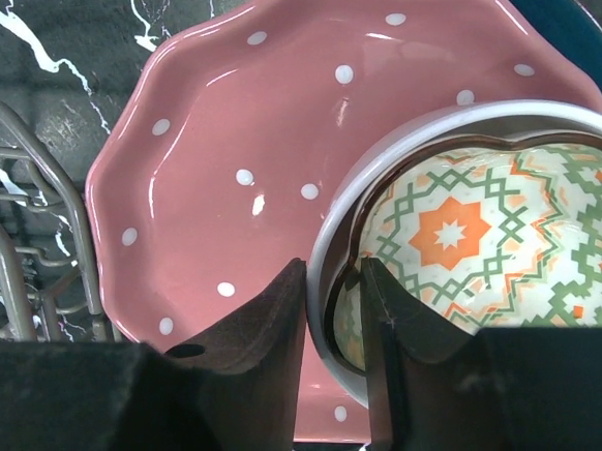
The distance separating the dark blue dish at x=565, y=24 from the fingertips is 11.9 cm.
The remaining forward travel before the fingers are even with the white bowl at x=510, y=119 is 1.3 cm.
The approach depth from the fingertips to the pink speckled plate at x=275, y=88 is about 4.6 cm.
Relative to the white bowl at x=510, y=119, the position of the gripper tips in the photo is lower.
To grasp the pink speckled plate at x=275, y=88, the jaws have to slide left.
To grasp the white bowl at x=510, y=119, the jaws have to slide right.
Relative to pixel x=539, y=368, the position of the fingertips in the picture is higher.
